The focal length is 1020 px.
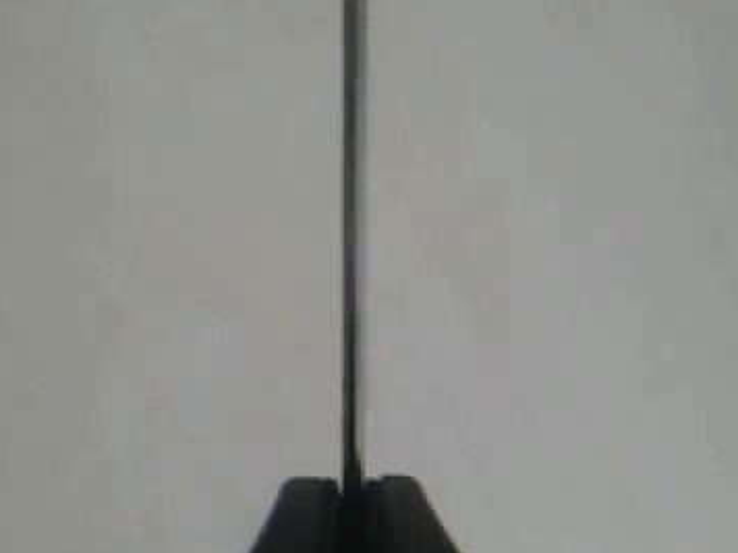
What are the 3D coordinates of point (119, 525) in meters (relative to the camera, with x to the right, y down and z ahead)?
(-0.054, 0.054, 0.219)

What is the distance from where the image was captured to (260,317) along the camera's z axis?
0.219 m

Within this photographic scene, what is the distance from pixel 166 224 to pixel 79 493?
0.198 feet

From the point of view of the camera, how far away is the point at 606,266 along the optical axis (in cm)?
23.7

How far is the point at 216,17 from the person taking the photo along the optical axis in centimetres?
20.5

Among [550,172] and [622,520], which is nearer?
[550,172]

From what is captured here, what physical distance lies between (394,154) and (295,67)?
28mm

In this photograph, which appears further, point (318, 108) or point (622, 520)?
point (622, 520)

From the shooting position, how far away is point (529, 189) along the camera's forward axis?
0.752 ft

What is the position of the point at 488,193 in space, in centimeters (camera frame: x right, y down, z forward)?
(2.6, -1.8, 22.7)

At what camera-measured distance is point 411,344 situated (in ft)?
0.750

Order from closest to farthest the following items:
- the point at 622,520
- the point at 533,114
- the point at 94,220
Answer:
1. the point at 94,220
2. the point at 533,114
3. the point at 622,520

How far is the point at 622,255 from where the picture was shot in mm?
238

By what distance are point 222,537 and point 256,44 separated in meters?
0.107

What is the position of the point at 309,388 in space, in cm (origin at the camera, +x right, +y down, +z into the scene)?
(-1.3, 2.5, 22.4)

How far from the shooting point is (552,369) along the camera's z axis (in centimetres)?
23.9

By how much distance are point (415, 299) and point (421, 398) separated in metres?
0.023

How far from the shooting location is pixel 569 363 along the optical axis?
0.785 ft

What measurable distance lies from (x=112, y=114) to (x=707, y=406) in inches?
6.12

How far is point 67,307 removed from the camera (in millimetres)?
208

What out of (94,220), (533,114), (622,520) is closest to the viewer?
(94,220)

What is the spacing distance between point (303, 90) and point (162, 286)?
0.051 metres
